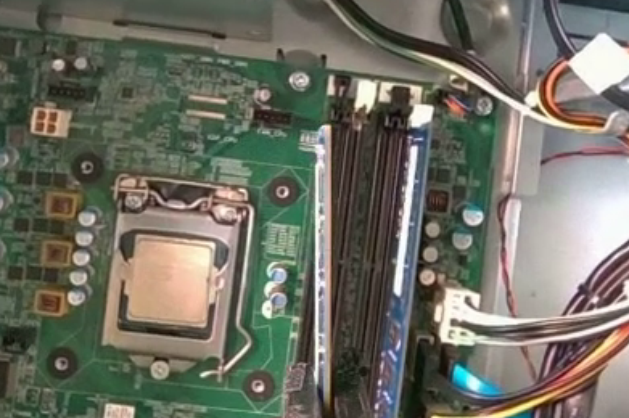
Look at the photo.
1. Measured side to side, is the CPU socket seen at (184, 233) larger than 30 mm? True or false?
true
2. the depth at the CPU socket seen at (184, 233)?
240 mm
